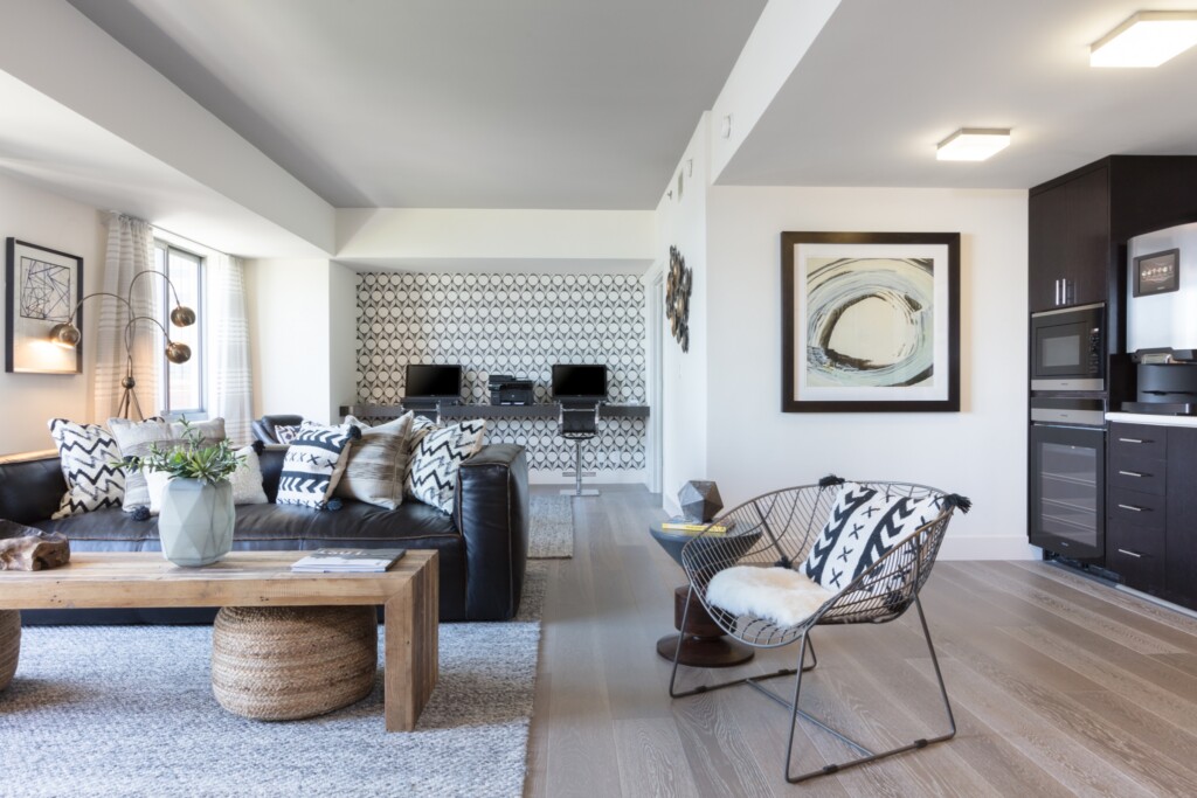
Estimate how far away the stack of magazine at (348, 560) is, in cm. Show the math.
Endpoints: (295, 561), (399, 560)
True size ≈ 31.7 cm
Size in pixels = √((399 - 295)² + (561 - 560)²) = 104 px
Focal length ≈ 720 px
Depth = focal length · true size / size in pixels = 720 · 31.7 / 104 = 219.5 cm
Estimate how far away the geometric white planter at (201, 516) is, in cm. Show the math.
Endpoints: (196, 478), (196, 567)
True size ≈ 26.9 cm
Size in pixels = 567 - 478 = 89 px
Depth = focal length · true size / size in pixels = 720 · 26.9 / 89 = 217.6 cm
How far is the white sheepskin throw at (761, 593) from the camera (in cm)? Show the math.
Endpoints: (710, 579), (821, 607)
True size ≈ 33.5 cm
Size in pixels = √((821 - 710)² + (607 - 579)²) = 114 px
Depth = focal length · true size / size in pixels = 720 · 33.5 / 114 = 211.6 cm
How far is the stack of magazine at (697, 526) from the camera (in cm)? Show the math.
Endpoints: (660, 525), (729, 530)
True size ≈ 24.4 cm
Size in pixels = √((729 - 660)² + (530 - 525)²) = 69 px
Depth = focal length · true size / size in pixels = 720 · 24.4 / 69 = 254.6 cm
